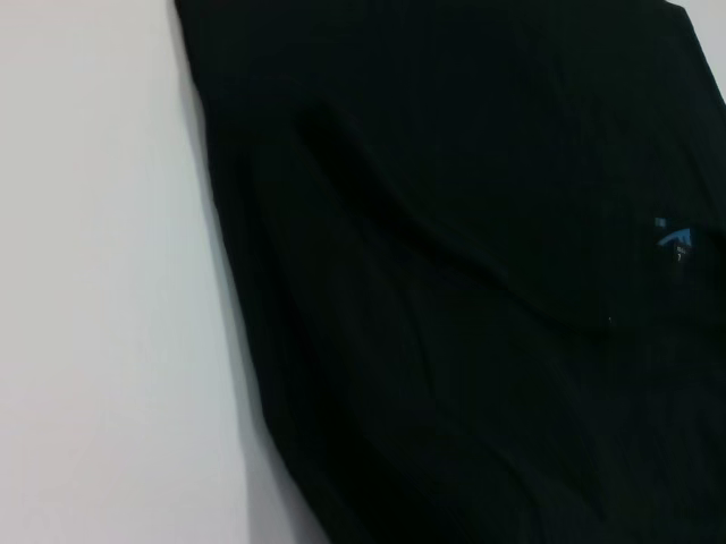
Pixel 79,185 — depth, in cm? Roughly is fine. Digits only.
20
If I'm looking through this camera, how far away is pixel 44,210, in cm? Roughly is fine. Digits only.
19
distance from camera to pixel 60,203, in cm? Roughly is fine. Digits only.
20
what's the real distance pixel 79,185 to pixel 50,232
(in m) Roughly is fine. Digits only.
0.02
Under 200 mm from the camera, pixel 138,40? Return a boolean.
false
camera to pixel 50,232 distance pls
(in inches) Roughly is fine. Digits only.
8
